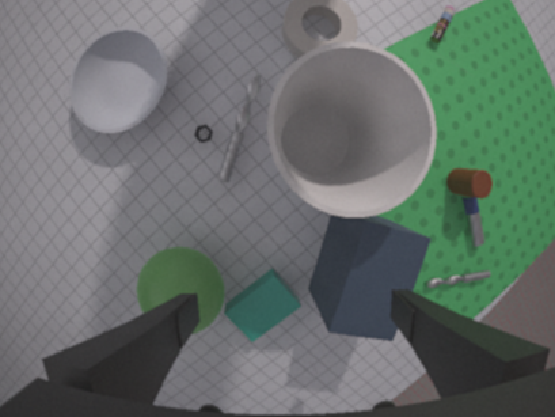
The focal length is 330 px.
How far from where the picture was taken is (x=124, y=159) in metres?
0.247

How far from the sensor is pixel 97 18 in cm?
22.5

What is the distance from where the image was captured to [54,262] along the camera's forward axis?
25.4 centimetres

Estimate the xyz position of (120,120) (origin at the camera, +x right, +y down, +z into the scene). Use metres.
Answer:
(-0.126, -0.069, 0.233)

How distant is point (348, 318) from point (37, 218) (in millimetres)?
278

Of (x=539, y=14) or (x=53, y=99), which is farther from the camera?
(x=539, y=14)

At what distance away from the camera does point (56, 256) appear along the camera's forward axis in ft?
0.830

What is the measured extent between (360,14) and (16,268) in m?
0.402

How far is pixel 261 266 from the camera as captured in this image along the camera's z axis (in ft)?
0.884

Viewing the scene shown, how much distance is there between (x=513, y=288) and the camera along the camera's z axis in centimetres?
109.8

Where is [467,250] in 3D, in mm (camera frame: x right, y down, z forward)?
(186, 42, 282)

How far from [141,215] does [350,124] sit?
18.3cm

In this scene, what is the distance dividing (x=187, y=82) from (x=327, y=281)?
0.188 meters

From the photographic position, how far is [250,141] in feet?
0.833

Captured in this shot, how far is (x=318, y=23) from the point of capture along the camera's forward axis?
24.3cm
